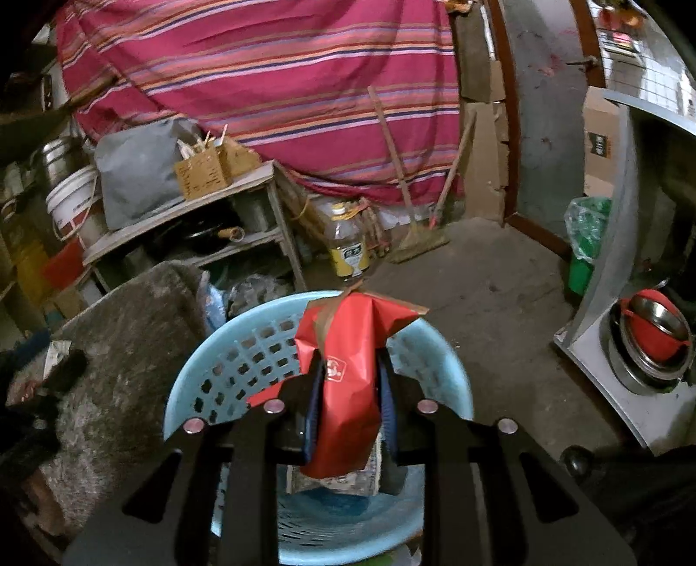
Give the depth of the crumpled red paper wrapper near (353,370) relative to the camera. ~9.9 cm.
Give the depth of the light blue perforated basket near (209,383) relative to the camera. ~23.5 cm.
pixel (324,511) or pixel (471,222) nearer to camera Pixel (324,511).
